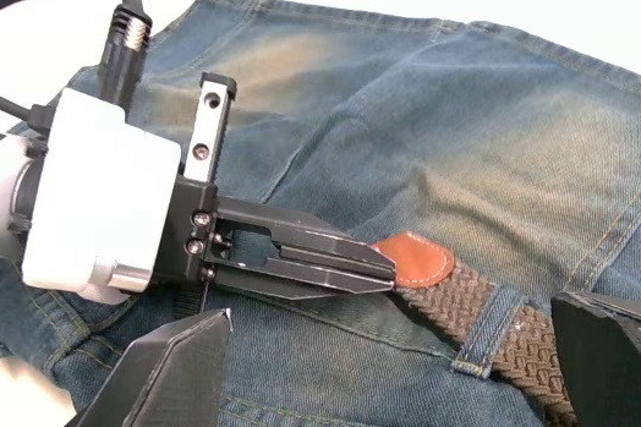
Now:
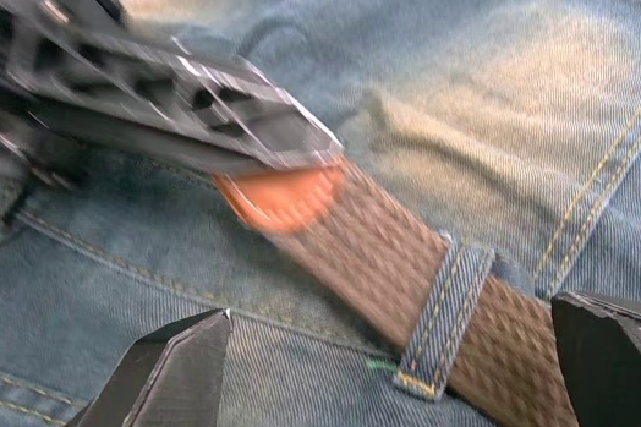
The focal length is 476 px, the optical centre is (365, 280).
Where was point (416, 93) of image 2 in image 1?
[453, 171]
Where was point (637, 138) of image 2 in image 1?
[637, 214]
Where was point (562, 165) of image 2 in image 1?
[572, 234]
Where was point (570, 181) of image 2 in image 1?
[578, 246]
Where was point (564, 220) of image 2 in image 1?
[571, 276]
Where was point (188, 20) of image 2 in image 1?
[268, 108]
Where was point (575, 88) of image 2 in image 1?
[588, 170]
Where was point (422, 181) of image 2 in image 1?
[457, 242]
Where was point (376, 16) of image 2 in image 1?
[423, 106]
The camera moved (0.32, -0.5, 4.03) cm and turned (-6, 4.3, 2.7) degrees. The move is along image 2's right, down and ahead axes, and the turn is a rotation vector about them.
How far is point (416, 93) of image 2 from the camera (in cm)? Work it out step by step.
In image 1: (453, 171)
Lens distortion: small
With the camera's turn undone = (453, 171) rotated by (6, -4.3, -2.7) degrees = (412, 115)
Parallax in y = 115 - 93 = 22 px
Pixels from centre = 115 - 280 = -165 px
Depth = (focal length × move down - pixels from centre × move ahead) / parallax = (476 × (-0.5) - (-165) × 4.03) / 22 = (-238 - (-664.95)) / 22 = 426.95 / 22 = 19.4 cm
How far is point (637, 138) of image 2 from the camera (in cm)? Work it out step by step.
In image 1: (637, 214)
Lens distortion: small
With the camera's turn undone = (637, 214) rotated by (6, -4.3, -2.7) degrees = (592, 154)
Parallax in x = 592 - 637 = -45 px
Pixels from centre = 592 - 365 = 227 px
Depth = (focal length × move right - pixels from centre × move ahead) / parallax = (476 × 0.32 - 227 × 4.03) / (-45) = (152.32 - 914.81) / (-45) = -762.49 / (-45) = 16.9 cm
